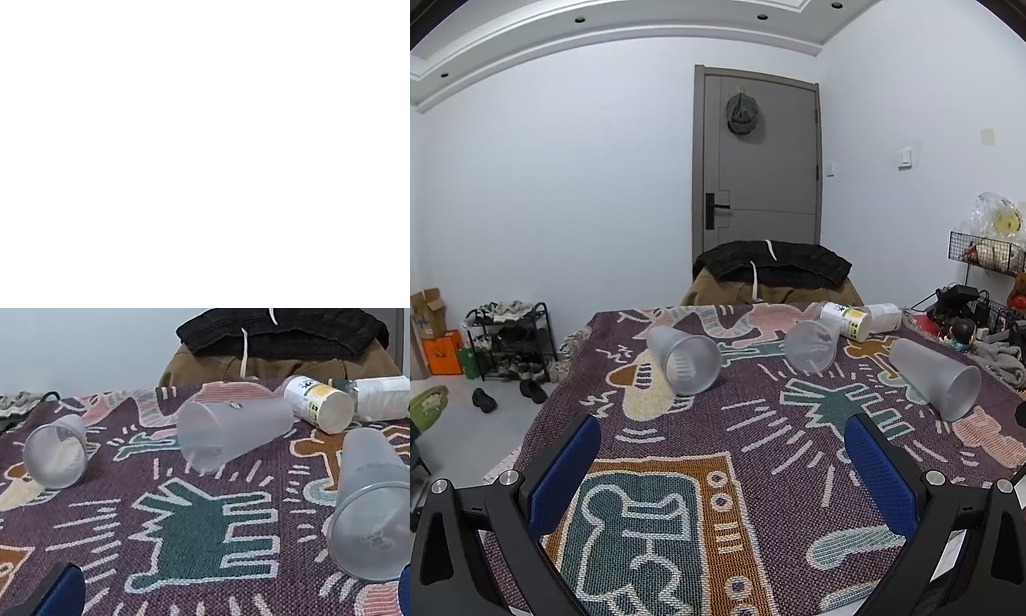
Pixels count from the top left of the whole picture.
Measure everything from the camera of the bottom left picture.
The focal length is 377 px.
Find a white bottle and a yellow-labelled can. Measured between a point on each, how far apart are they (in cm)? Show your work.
White bottle: pixel (385, 397), depth: about 51.2 cm
Yellow-labelled can: pixel (318, 402), depth: about 49.5 cm
Difference in the image plane: about 10.5 cm
Depth difference = 51.2 - 49.5 = 1.7 cm
Total distance = sqrt(difference in the image plane^2 + depth difference^2) = sqrt(10.5^2 + 1.7^2) = 10.6 cm
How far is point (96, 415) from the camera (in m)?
0.65
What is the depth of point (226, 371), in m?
0.84
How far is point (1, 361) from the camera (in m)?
1.88
